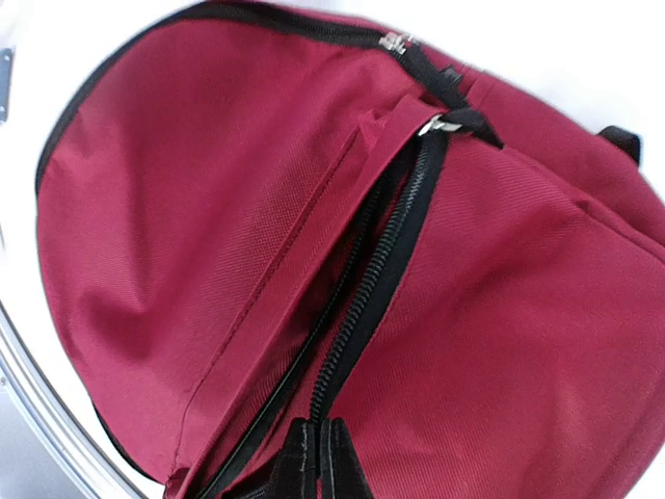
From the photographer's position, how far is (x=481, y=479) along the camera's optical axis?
0.134 metres

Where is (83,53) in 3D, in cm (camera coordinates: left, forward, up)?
(23.8, 26.1, 19.4)

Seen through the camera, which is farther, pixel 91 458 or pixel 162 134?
pixel 91 458

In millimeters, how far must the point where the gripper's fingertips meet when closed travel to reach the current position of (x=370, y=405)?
56

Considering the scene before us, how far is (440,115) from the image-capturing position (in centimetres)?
13.5

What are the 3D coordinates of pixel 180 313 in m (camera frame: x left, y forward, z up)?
(0.068, 0.158, -0.030)

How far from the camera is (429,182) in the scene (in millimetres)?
129

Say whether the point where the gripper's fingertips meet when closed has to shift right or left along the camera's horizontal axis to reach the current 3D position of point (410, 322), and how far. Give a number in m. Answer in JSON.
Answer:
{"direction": "right", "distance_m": 0.034}

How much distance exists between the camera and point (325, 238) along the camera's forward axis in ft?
0.461

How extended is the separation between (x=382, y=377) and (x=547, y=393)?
0.270ft

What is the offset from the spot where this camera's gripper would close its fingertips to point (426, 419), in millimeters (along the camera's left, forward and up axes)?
(-43, 49, -24)

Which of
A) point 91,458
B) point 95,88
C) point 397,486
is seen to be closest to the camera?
point 397,486

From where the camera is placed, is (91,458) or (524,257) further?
(91,458)

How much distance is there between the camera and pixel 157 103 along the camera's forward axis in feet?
0.541

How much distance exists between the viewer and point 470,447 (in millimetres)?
138

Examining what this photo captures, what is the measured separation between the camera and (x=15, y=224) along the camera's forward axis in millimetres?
297

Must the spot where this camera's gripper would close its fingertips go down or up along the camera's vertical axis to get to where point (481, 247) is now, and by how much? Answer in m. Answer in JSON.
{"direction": "up", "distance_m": 0.052}

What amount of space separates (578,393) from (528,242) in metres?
0.080

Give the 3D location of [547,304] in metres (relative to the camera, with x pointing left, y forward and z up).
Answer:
(-0.105, 0.146, -0.025)

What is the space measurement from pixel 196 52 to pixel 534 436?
0.260m

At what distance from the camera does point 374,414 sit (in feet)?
0.473

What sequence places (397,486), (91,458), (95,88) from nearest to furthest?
(397,486)
(95,88)
(91,458)

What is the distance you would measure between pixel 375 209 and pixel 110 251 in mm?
143

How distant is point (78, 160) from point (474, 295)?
8.77 inches

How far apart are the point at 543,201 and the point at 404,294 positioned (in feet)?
0.247

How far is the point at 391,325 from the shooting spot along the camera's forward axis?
0.476 ft

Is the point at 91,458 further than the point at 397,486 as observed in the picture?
Yes
